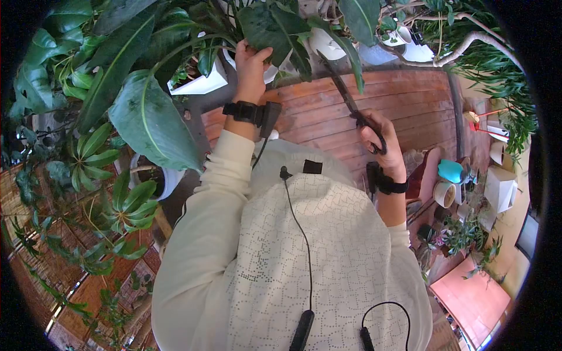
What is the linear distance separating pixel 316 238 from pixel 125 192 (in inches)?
27.35

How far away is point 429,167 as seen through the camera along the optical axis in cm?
79.7

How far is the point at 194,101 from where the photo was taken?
1323 mm

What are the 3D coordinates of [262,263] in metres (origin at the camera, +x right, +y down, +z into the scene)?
(-0.007, 0.091, 0.170)

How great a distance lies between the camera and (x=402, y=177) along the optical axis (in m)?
0.28

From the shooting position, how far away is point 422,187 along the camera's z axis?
2.794ft

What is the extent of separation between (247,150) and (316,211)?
0.17 meters

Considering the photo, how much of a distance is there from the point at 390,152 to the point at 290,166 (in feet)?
0.66

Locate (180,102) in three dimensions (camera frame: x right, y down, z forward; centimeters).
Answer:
(-75.1, -61.7, 129.8)

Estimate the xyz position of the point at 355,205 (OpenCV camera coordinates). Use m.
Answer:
(0.154, 0.053, 0.293)

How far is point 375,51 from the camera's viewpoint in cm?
92.6

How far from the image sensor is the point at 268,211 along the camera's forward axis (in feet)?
0.78

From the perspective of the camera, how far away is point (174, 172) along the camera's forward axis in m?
1.14

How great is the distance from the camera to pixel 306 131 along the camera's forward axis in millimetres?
1294

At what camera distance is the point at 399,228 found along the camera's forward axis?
0.31m

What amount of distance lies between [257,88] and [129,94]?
0.24m

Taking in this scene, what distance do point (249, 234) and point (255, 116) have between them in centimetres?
21.0
